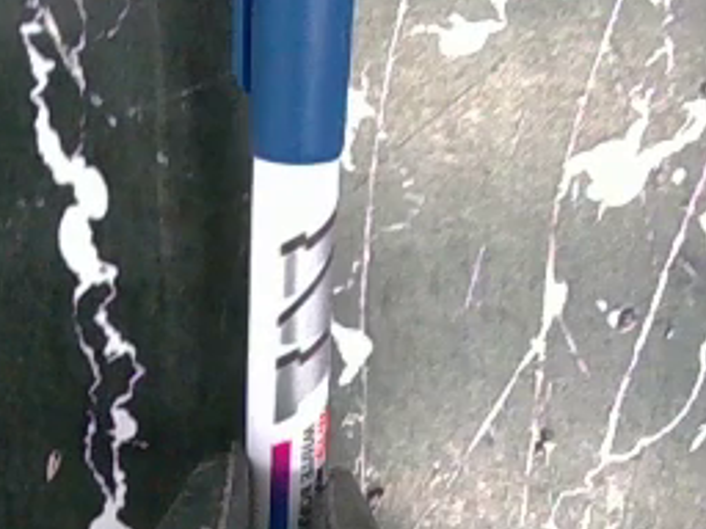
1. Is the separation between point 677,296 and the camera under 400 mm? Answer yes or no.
Yes
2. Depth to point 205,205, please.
Around 153 mm
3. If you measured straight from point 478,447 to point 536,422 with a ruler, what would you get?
Around 10 mm
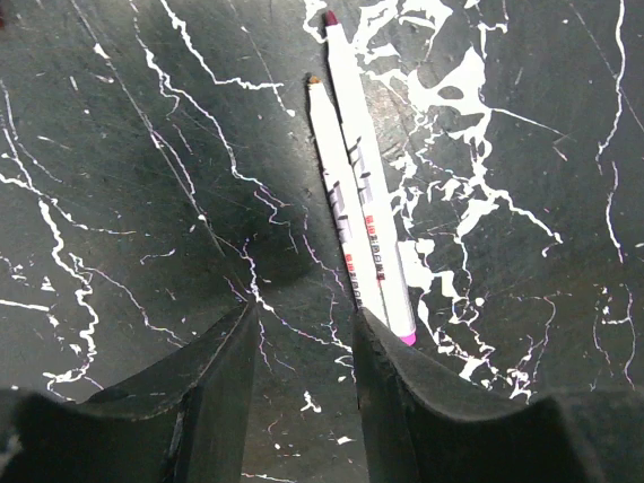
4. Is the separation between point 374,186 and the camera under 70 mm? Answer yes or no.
No
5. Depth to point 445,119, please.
Around 159 mm
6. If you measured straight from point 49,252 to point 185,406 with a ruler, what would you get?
Around 114 mm
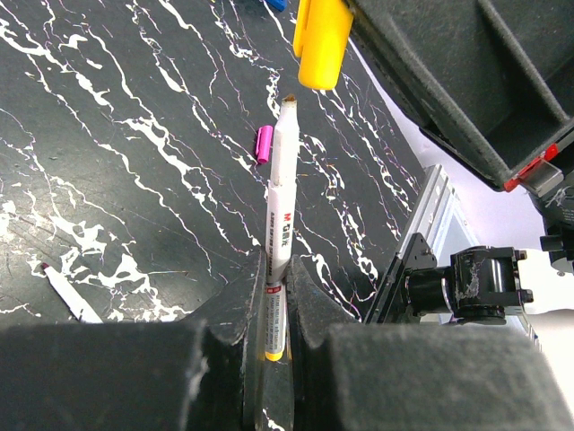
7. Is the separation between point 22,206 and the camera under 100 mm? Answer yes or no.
No
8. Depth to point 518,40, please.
Around 97 mm
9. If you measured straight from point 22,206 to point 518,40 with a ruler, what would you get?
Around 266 mm
